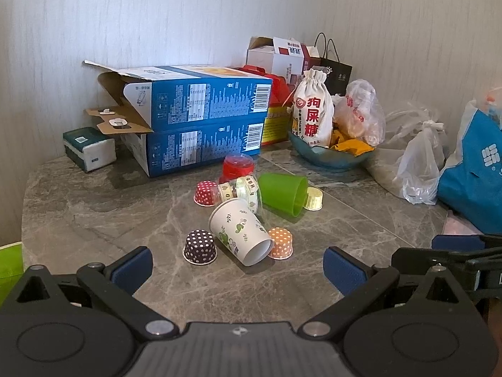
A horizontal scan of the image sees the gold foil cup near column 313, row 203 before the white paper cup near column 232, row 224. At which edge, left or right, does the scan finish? Left.
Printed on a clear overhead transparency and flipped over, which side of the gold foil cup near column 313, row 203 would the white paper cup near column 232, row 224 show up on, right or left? Right.
